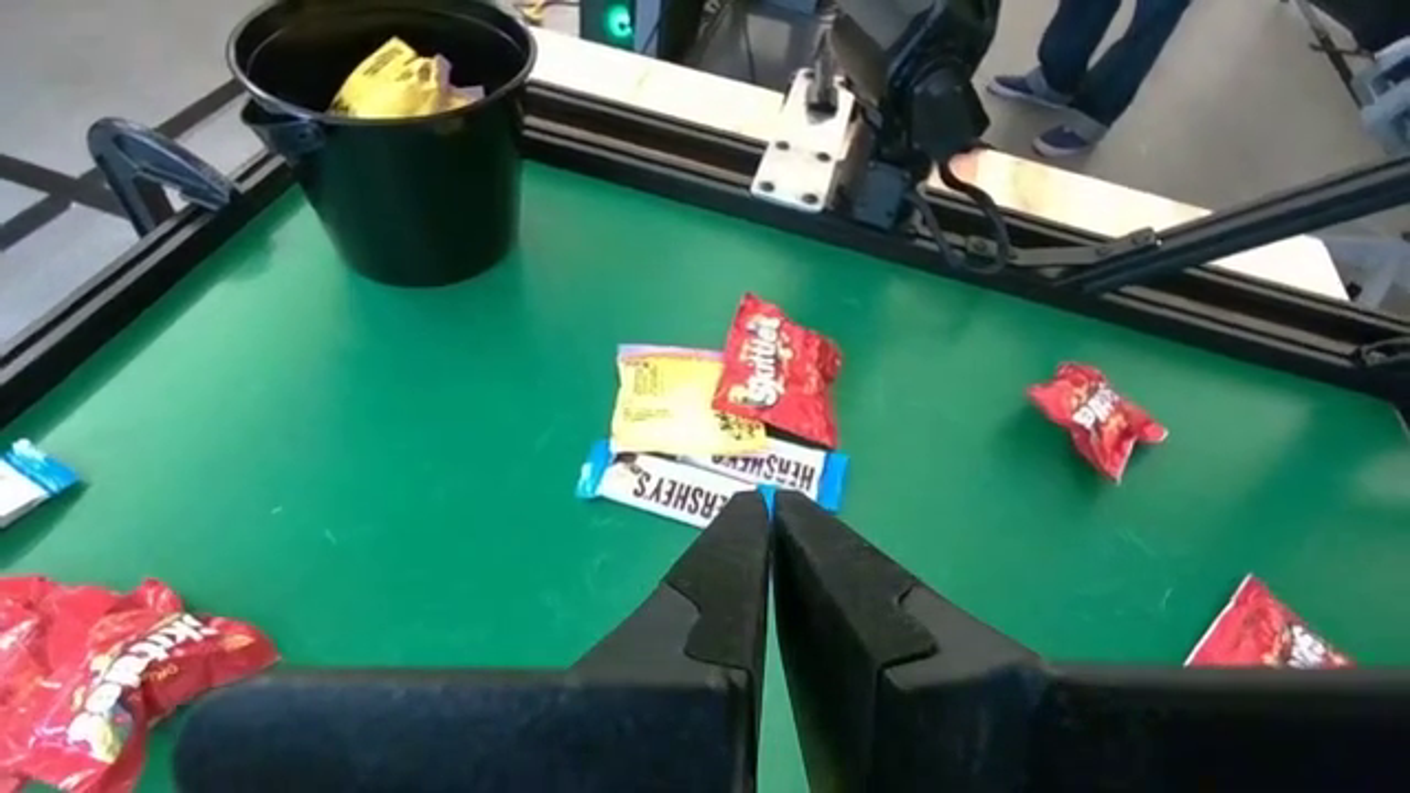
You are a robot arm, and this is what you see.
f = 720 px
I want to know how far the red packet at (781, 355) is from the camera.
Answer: About 0.393 metres
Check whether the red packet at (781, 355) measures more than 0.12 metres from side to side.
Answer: No
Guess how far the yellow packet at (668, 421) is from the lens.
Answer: About 0.361 metres
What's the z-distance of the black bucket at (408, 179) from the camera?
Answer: About 0.346 metres
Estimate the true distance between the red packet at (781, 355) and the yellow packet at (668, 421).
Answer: About 0.076 metres
